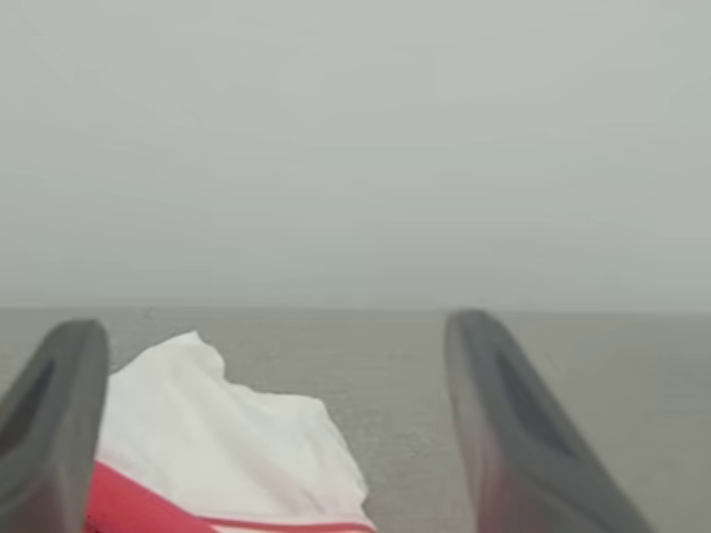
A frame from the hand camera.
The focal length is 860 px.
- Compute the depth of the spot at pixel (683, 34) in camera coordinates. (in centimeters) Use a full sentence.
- The range from the camera to the spot at pixel (683, 34) is 64.8 centimeters.
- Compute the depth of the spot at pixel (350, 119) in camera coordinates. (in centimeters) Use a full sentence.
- The range from the camera to the spot at pixel (350, 119) is 61.3 centimeters.
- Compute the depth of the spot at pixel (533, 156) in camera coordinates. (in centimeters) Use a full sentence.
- The range from the camera to the spot at pixel (533, 156) is 66.1 centimeters.
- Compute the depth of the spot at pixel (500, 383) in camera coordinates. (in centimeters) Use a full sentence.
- The range from the camera to the spot at pixel (500, 383) is 9.2 centimeters.
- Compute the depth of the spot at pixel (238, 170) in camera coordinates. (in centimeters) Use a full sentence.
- The range from the camera to the spot at pixel (238, 170) is 60.9 centimeters.
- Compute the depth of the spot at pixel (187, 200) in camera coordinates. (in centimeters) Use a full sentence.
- The range from the camera to the spot at pixel (187, 200) is 60.9 centimeters.
